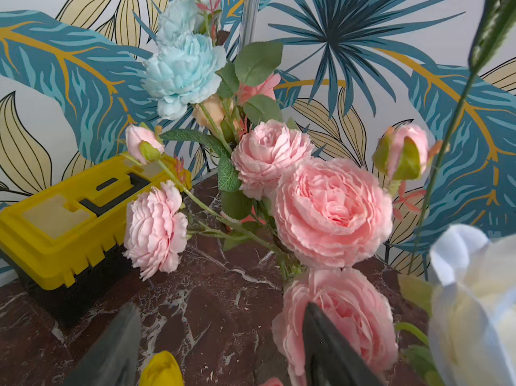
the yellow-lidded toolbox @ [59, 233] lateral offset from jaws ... Left by 0.255 metres
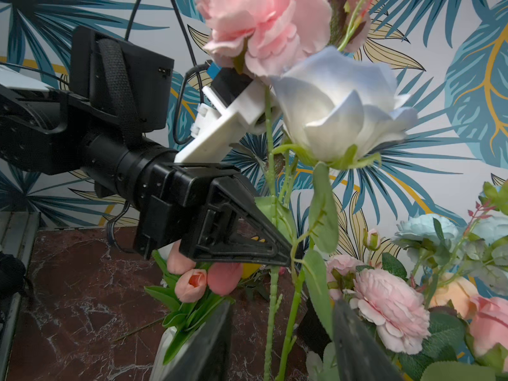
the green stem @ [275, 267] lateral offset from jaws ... Left by 0.006 metres
